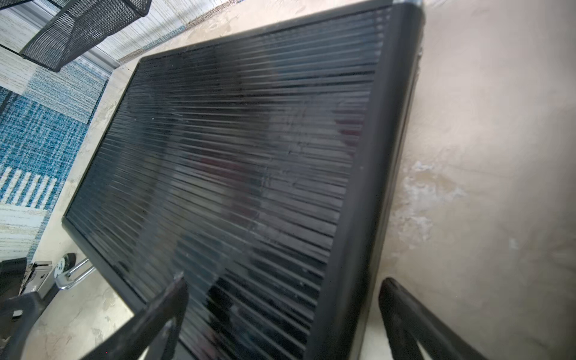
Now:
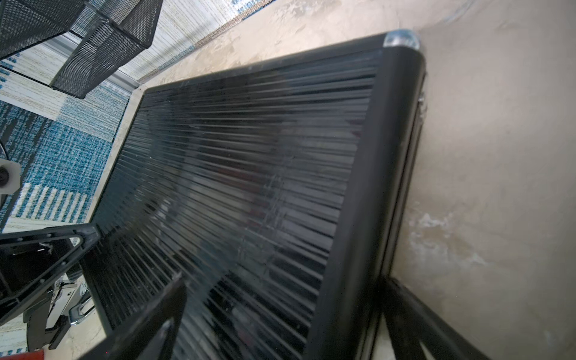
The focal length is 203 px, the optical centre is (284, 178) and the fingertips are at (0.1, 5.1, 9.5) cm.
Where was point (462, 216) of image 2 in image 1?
[447, 160]
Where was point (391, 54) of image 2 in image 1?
[398, 12]
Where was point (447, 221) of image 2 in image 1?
[434, 165]
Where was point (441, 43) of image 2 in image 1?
[429, 23]
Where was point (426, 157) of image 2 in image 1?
[417, 115]
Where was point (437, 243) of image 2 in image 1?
[427, 183]
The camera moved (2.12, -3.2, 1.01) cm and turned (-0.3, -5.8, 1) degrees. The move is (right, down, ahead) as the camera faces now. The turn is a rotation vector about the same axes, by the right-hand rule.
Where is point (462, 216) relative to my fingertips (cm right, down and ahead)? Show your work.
In image 1: (447, 160)
Lens distortion: small
Corrected for the turn = (447, 160) rotated by (0.3, 5.8, -1) degrees = (484, 154)
Parallax in y = 154 − 216 = -62 px
Pixels from centre = 154 − 178 = -24 px
Depth = (focal length × move down − pixels from centre × move ahead) / parallax = (203 × (-3.2) − (-24) × 1.01) / (-62) = (-649.6 − (-24.24)) / (-62) = -625.36 / (-62) = 10.1 cm
Right of the camera = (x − centre x) × depth / focal length = (462 − 284) × 10.1 / 203 = 8.9 cm
Down from the camera = (y − centre y) × depth / focal length = (216 − 178) × 10.1 / 203 = 1.9 cm
From the fingertips = (right, down, depth) − fingertips = (8.9, 1.9, 10.1) − (0.1, 5.1, 9.5) = (8.8, -3.2, 0.6) cm
If I closed now, would that point be between the fingertips? no
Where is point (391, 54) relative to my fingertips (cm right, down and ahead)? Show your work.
In image 1: (398, 12)
Lens distortion: small
Corrected for the turn = (398, 12) rotated by (0.3, 5.8, -1) degrees = (424, -3)
Parallax in y = -3 − 54 = -57 px
Pixels from centre = -3 − 178 = -181 px
Depth = (focal length × move down − pixels from centre × move ahead) / parallax = (203 × (-3.2) − (-181) × 1.01) / (-57) = (-649.6 − (-182.81)) / (-57) = -466.79 / (-57) = 8.2 cm
Right of the camera ≈ 4.3 cm
Down from the camera ≈ -4.7 cm
From the fingertips = (right, down, depth) − fingertips = (4.3, -4.7, 8.2) − (0.1, 5.1, 9.5) = (4.2, -9.8, -1.3) cm
If I closed now, would that point be between the fingertips? no
